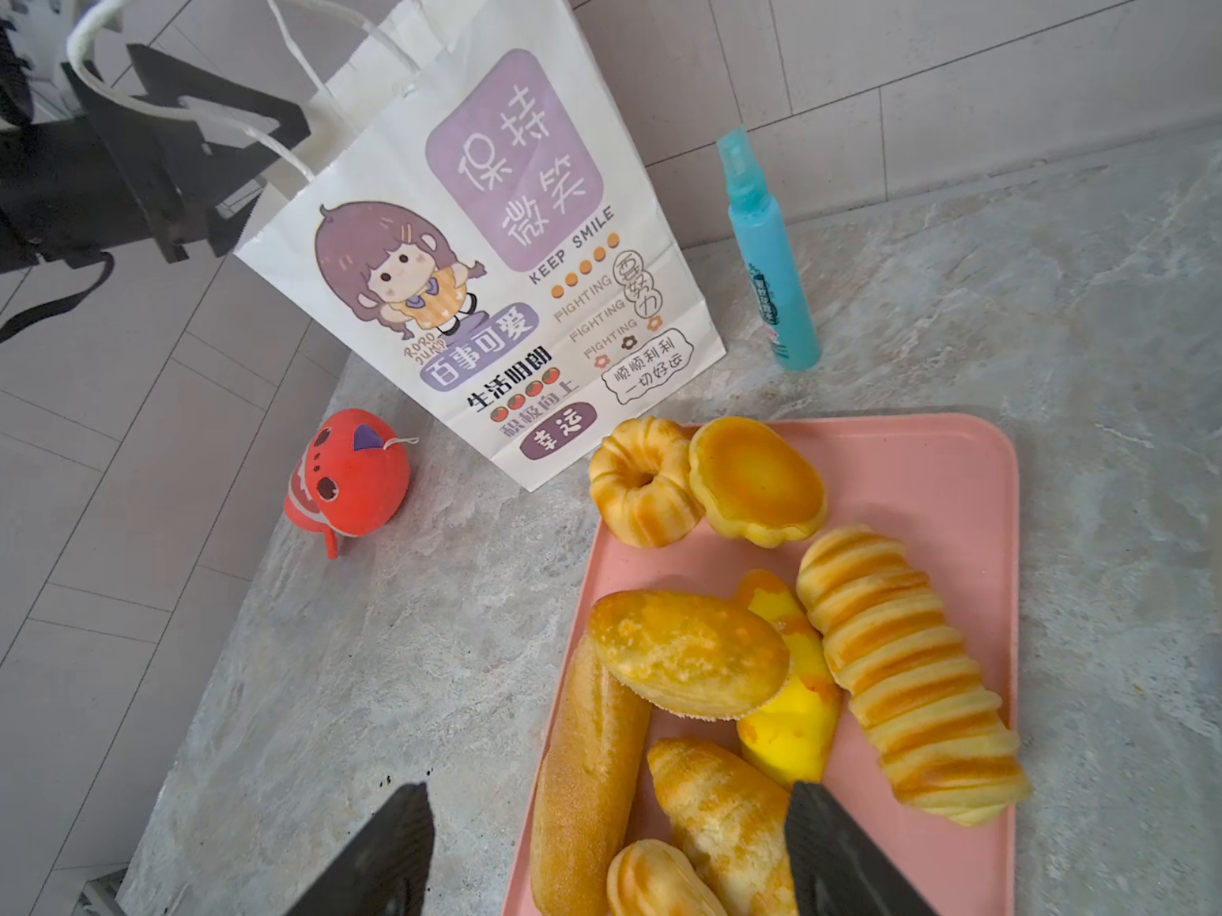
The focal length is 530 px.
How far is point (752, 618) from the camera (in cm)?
27.7
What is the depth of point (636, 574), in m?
0.409
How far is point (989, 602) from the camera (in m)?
0.291
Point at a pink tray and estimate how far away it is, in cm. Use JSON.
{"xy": [919, 476], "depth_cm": 33.3}
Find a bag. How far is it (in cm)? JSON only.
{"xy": [471, 242], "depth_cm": 31.4}
